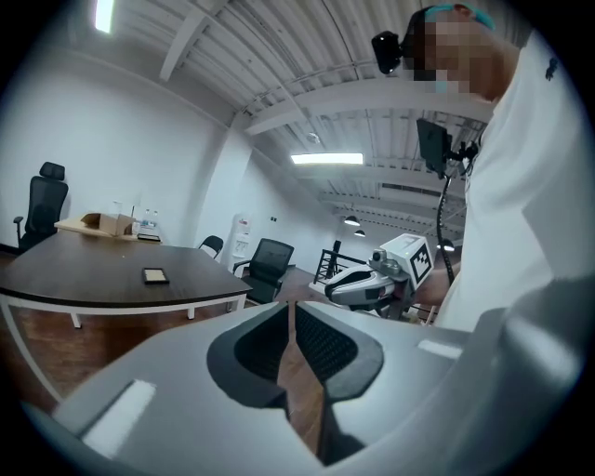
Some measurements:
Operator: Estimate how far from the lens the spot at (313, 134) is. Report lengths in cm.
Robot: That's 150.0 centimeters.
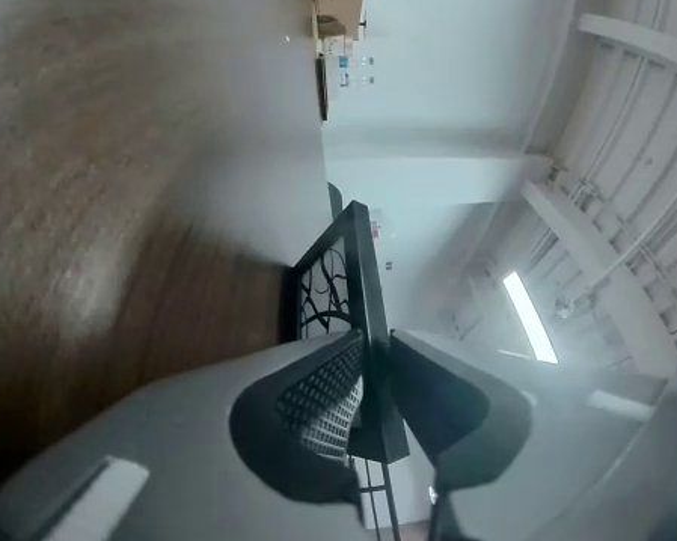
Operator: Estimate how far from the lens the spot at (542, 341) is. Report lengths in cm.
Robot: That's 141.9 centimeters.
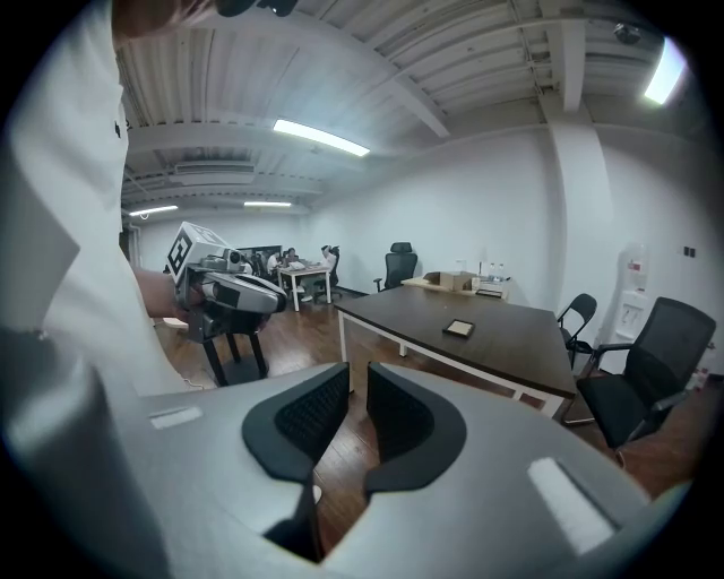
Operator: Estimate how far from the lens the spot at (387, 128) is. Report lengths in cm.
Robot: That's 182.9 centimeters.
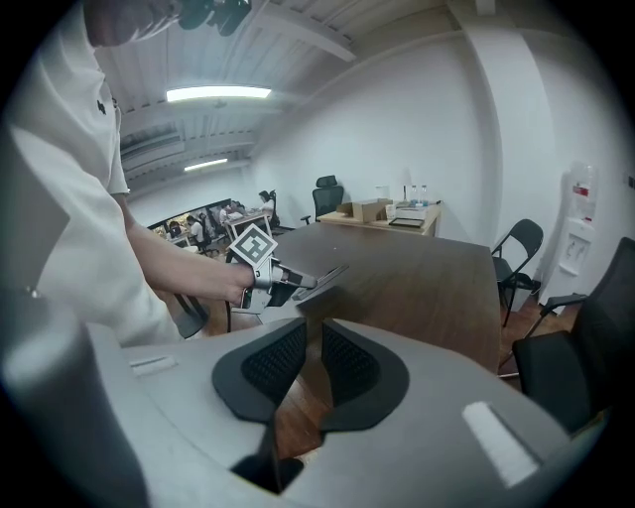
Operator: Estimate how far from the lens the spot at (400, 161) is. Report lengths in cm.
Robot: That's 136.2 centimeters.
